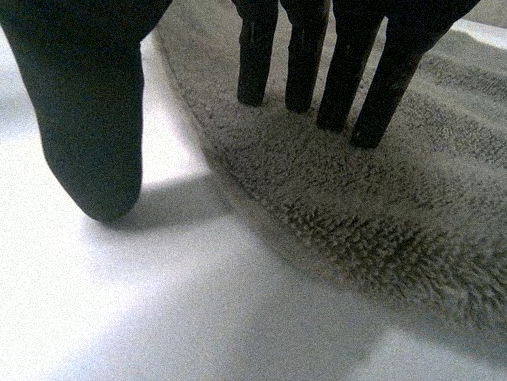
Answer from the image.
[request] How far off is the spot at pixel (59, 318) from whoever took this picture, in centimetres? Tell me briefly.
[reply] I'd say 14.8 cm.
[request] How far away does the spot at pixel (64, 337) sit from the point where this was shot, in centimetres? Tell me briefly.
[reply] It's roughly 14.2 cm from the lens.
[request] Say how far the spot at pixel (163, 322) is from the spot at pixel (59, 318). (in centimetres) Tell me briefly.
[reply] Close to 5.0 cm.
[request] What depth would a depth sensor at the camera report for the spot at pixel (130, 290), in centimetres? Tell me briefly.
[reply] Roughly 15.7 cm.
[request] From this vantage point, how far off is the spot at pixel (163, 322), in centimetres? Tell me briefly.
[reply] 14.7 cm.
